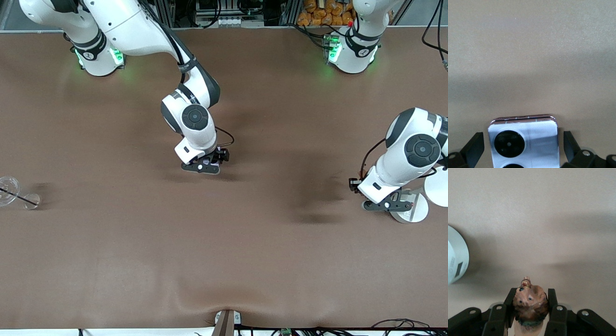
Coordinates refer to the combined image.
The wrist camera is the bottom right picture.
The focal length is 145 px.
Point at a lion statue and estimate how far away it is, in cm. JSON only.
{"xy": [530, 303], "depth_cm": 11.9}
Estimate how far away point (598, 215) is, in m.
0.234
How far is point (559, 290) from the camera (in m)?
0.263
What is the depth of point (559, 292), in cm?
26.4
